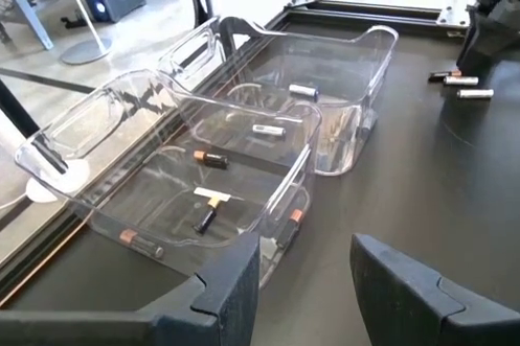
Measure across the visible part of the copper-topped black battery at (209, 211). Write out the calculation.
True size ≈ 4.2 cm
Edge pixels: (197, 231), (218, 199)
Size in the image = √((218 − 197)² + (231 − 199)²) = 38 px
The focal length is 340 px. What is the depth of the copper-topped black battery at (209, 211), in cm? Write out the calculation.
Depth = focal length × true size ÷ size in the image = 340 × 4.2 ÷ 38 = 37.6 cm
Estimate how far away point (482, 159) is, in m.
0.380
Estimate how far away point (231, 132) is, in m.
0.430
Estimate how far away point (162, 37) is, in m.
2.660
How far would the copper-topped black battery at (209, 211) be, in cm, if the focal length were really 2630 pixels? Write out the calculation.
Depth = focal length × true size ÷ size in the image = 2630 × 4.2 ÷ 38 = 290.7 cm
